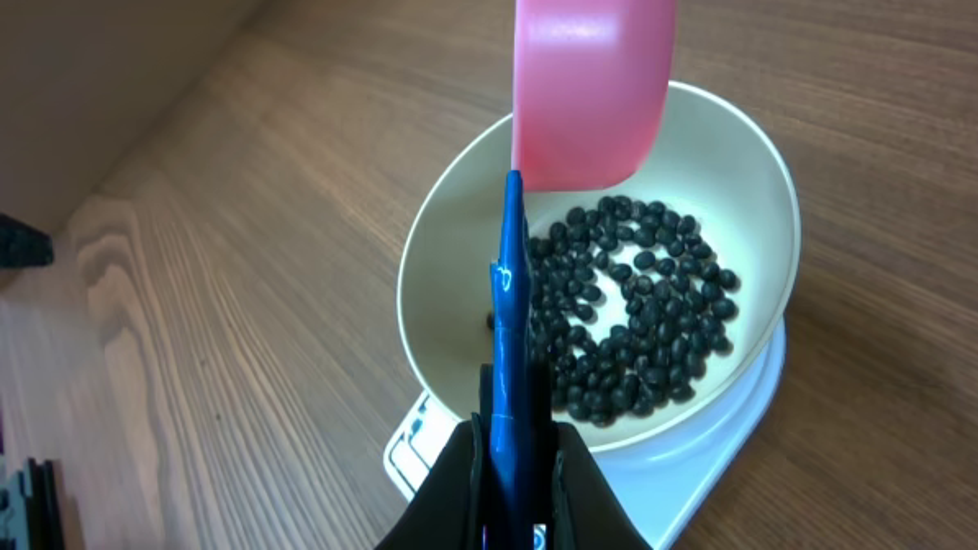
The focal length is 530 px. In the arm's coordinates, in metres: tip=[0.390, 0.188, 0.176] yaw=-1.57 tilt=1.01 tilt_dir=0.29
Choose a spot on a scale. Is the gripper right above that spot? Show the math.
Scale: at (664, 470)
Going straight down, the gripper lands at: (677, 514)
Offset right in the image ≈ -0.003 m
Offset up in the image ≈ 0.017 m
Image right, in the arm's axes = (cos(yaw), sin(yaw)) = (cos(-1.57), sin(-1.57)) = (0.001, -1.000)
Image up, in the arm's axes = (-sin(yaw), cos(yaw)) = (1.000, 0.001)
Move = offset right × image right + offset up × image up = -0.003 × (0.001, -1.000) + 0.017 × (1.000, 0.001) = (0.017, 0.003) m
New position = tip + move = (0.390, 0.188) + (0.017, 0.003) = (0.407, 0.191) m
Length of the move = √(0.017² + 0.003²) = 0.017 m
Lined up (within 0.02 m)? 0.017 < 0.02, so yes
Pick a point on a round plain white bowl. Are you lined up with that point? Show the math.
Round plain white bowl: at (715, 172)
Going straight down, the gripper lands at: (677, 514)
Offset right in the image ≈ 0.043 m
Offset up in the image ≈ 0.135 m
Image right, in the arm's axes = (cos(yaw), sin(yaw)) = (cos(-1.57), sin(-1.57)) = (0.001, -1.000)
Image up, in the arm's axes = (-sin(yaw), cos(yaw)) = (1.000, 0.001)
Move = offset right × image right + offset up × image up = 0.043 × (0.001, -1.000) + 0.135 × (1.000, 0.001) = (0.135, -0.043) m
New position = tip + move = (0.390, 0.188) + (0.135, -0.043) = (0.525, 0.145) m
Length of the move = √(0.135² + (-0.043)²) = 0.142 m
Lined up (within 0.02 m)? 0.142 ≥ 0.02, so no
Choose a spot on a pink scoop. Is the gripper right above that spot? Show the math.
Pink scoop: at (595, 4)
Going straight down, the gripper lands at: (677, 514)
Offset right in the image ≈ 0.027 m (measured in the arm's xy plane; from this camera angle, the point appears left of the landing spot)
Offset up in the image ≈ 0.083 m
Image right, in the arm's axes = (cos(yaw), sin(yaw)) = (cos(-1.57), sin(-1.57)) = (0.001, -1.000)
Image up, in the arm's axes = (-sin(yaw), cos(yaw)) = (1.000, 0.001)
Move = offset right × image right + offset up × image up = 0.027 × (0.001, -1.000) + 0.083 × (1.000, 0.001) = (0.083, -0.027) m
New position = tip + move = (0.390, 0.188) + (0.083, -0.027) = (0.473, 0.161) m
Length of the move = √(0.083² + (-0.027)²) = 0.087 m
Lined up (within 0.02 m)? 0.087 ≥ 0.02, so no
